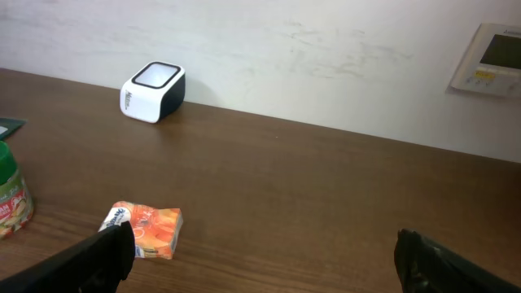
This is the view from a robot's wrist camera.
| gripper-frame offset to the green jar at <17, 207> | left 246 millimeters, down 97 millimeters, forward 143 millimeters |
